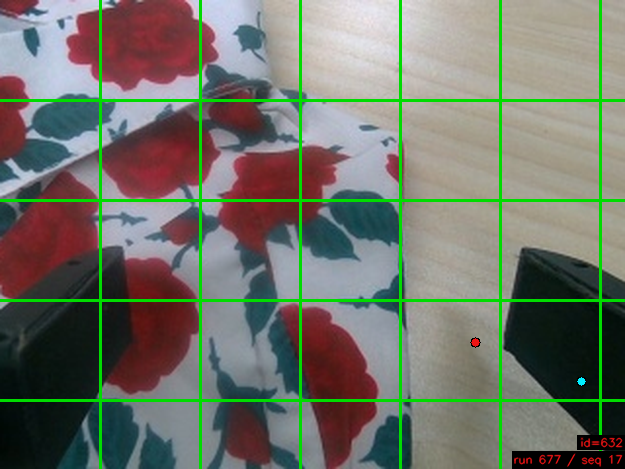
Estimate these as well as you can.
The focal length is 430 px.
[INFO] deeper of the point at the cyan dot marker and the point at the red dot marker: point at the red dot marker
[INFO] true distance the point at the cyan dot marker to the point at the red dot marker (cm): 3.8
